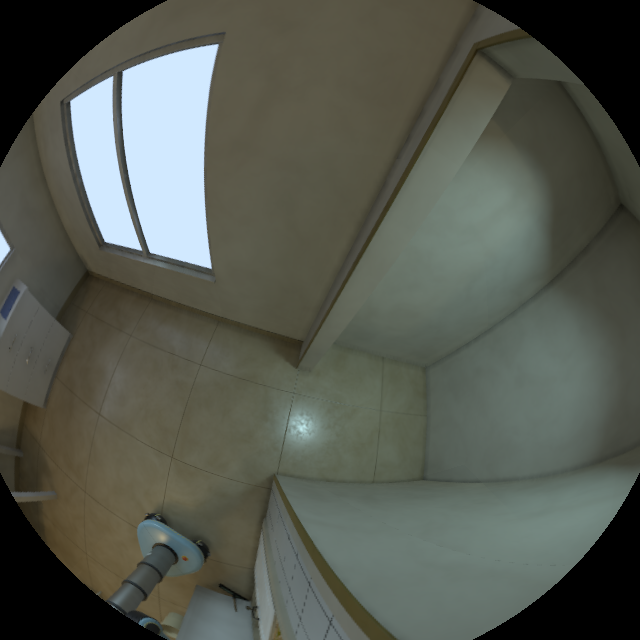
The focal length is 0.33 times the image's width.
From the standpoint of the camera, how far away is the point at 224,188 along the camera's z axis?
77.6cm

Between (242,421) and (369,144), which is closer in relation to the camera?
(369,144)

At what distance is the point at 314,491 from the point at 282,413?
0.701m

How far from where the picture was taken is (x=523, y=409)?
0.871 m

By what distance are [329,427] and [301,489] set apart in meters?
0.668

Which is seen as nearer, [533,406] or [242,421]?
[533,406]

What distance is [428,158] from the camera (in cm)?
40.3

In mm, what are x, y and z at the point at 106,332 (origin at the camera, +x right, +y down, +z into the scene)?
(-2072, 121, 1329)

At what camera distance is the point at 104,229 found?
1042mm

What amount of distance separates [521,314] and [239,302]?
2156mm

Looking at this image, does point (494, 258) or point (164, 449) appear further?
point (164, 449)

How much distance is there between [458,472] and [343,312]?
1635mm

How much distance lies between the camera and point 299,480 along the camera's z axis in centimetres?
122.1

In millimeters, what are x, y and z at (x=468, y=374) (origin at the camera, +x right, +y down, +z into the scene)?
(1299, 477, 1514)

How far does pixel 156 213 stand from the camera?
3.153 feet

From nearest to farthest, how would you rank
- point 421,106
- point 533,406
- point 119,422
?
point 421,106
point 533,406
point 119,422

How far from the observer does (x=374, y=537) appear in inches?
14.49

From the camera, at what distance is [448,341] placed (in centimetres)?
166.8

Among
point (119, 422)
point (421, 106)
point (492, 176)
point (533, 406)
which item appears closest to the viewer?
point (421, 106)

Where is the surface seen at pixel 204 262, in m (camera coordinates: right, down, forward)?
(-0.805, -0.401, 1.303)

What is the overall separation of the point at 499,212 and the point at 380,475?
6.704ft

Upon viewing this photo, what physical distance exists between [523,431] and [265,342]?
2142 millimetres

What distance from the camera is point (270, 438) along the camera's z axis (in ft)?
4.650
